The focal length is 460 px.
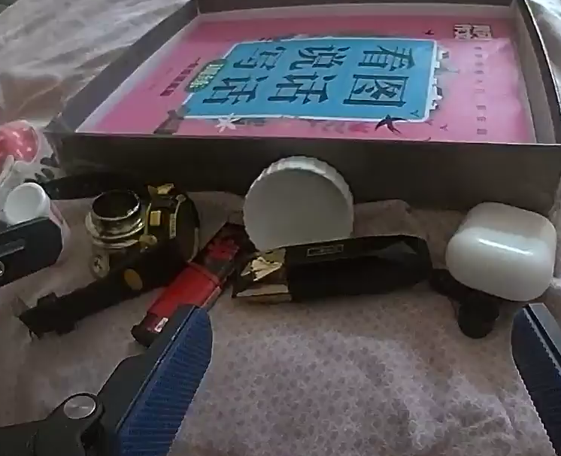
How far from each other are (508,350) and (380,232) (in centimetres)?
8.0

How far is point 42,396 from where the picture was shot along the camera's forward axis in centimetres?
19.1

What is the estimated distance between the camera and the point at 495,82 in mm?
262

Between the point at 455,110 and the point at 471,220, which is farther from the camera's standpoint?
the point at 455,110

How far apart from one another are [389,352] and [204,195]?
131 millimetres

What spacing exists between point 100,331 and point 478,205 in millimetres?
186

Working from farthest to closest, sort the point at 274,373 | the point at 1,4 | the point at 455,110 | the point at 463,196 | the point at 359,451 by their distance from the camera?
the point at 1,4
the point at 455,110
the point at 463,196
the point at 274,373
the point at 359,451

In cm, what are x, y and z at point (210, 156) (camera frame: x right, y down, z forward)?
(-3.5, -3.5, 22.9)

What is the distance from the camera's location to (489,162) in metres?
0.184

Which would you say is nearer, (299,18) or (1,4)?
(299,18)

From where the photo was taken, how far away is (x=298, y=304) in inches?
7.75

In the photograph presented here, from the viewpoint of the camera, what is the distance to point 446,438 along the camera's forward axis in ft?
0.453

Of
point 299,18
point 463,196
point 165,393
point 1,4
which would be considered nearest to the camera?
point 165,393

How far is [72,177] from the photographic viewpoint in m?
0.276

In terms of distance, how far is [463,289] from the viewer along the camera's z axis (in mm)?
178

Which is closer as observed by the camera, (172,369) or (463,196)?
(172,369)

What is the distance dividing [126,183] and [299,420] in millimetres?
169

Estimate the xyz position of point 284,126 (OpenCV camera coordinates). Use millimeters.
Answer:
(2, -59, 269)

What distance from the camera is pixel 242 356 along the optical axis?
0.182 meters

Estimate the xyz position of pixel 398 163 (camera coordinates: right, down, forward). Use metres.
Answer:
(0.052, -0.028, 0.199)

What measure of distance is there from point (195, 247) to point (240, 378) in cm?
7.7

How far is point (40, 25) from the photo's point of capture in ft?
1.734

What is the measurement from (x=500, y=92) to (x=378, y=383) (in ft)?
0.638
